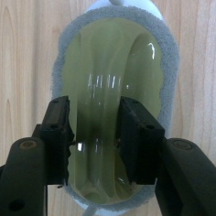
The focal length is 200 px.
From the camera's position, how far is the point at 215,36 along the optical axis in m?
0.147

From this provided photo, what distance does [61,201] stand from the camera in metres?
0.205

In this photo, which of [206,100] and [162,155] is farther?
[206,100]

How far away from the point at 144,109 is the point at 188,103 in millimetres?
76

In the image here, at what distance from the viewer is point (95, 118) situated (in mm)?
96

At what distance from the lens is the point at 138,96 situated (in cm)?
11.5

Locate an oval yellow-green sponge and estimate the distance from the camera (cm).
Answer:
(112, 56), 9.9 cm

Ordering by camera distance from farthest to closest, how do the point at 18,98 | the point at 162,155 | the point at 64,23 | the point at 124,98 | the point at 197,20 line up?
the point at 18,98, the point at 64,23, the point at 197,20, the point at 124,98, the point at 162,155

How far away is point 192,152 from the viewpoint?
7.4 cm

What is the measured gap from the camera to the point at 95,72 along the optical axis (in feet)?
0.316

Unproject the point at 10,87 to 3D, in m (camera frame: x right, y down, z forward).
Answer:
(-0.106, -0.023, 0.203)

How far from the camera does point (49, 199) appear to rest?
0.209 meters

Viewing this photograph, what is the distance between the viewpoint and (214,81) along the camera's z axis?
151 millimetres

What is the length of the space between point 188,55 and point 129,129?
0.094 m

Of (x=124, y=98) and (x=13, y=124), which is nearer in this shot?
(x=124, y=98)

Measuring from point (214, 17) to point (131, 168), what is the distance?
0.121 meters

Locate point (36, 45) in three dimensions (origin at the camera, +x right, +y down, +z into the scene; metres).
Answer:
(-0.071, -0.062, 0.187)

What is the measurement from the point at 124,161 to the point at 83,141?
2.1 cm
